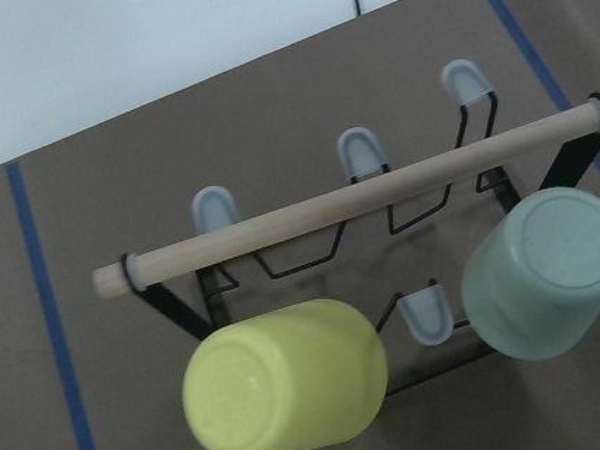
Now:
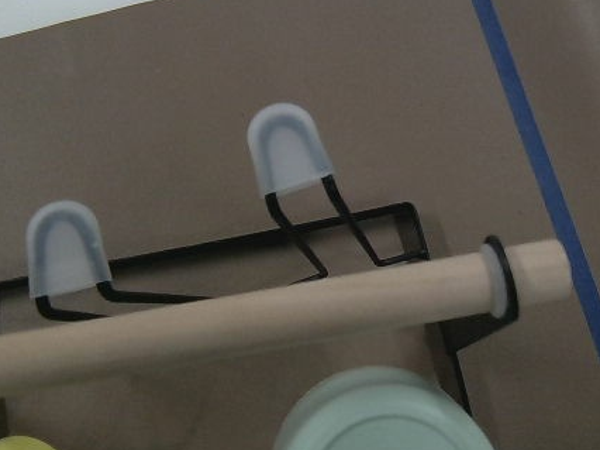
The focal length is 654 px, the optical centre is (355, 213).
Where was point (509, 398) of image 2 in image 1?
hidden
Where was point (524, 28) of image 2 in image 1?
[537, 28]
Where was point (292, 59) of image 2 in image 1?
[379, 74]
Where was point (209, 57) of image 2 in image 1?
[319, 82]
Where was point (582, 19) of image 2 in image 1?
[575, 15]
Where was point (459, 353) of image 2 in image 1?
hidden
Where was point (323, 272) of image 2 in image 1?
[436, 212]
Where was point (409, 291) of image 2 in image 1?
[559, 123]
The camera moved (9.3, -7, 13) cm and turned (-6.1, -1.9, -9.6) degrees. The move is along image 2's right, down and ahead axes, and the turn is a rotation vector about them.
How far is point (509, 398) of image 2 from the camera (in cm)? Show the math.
In image 1: hidden, so can't triangulate
Estimated depth ≈ 31.6 cm
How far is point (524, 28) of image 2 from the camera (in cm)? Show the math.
In image 1: (537, 28)
Lens distortion: small
With the camera's turn undone = (537, 28) rotated by (6.1, 1.9, 9.6) degrees = (603, -15)
Parallax in x = 603 - 524 = 79 px
Pixels from centre = 603 - 355 = 248 px
Depth = (focal length * move right - pixels from centre * move ahead) / parallax = (654 * 9.3 - 248 * 13) / 79 = (6082.2 - 3224) / 79 = 2858.2 / 79 = 36.2 cm
